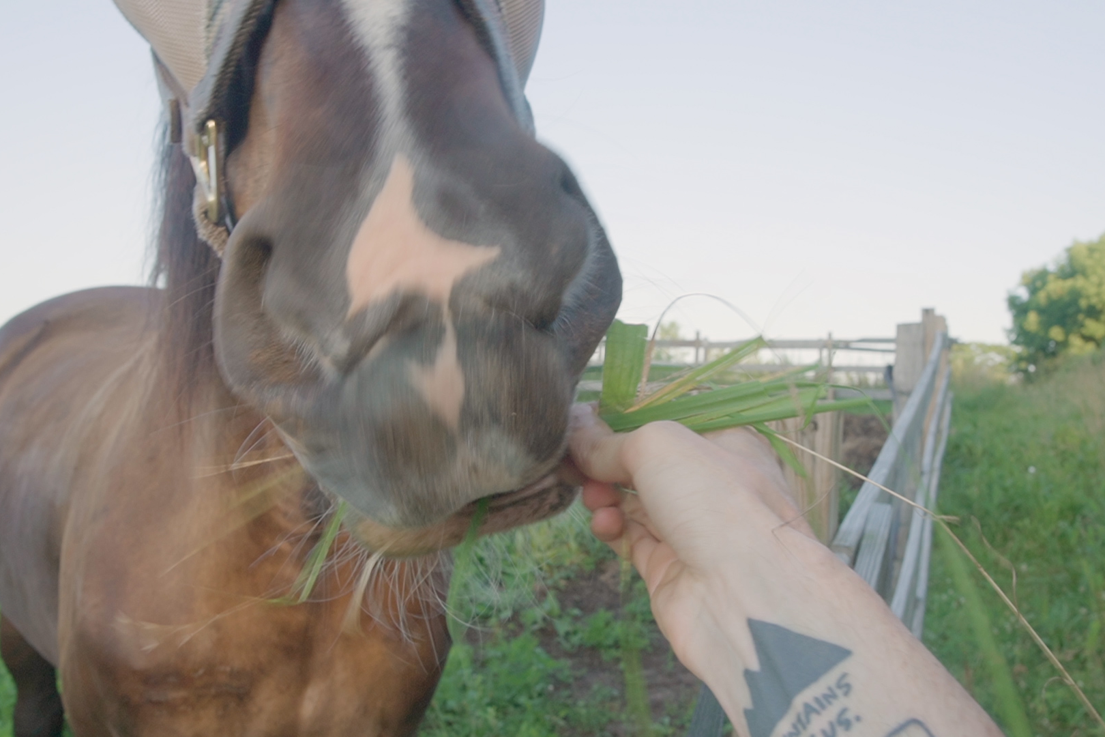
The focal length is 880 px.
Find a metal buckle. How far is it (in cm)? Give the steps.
Pixel: (209, 168)
Edge pixels: (206, 122), (215, 224)
Size in the image = √((215 - 206)² + (224 - 122)²) = 102 px
True size ≈ 5.8 cm
Distance = focal length × true size / size in the image = 880 × 5.8 / 102 = 50.0 cm
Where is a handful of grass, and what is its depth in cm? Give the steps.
Pixel: (709, 391)
Edge pixels: (603, 375), (868, 404)
Size in the image = √((868 - 603)² + (404 - 375)²) = 267 px
True size ≈ 15.0 cm
Distance = focal length × true size / size in the image = 880 × 15.0 / 267 = 49.4 cm
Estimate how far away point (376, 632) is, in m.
0.639
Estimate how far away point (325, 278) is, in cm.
37.8
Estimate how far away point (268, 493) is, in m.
0.595
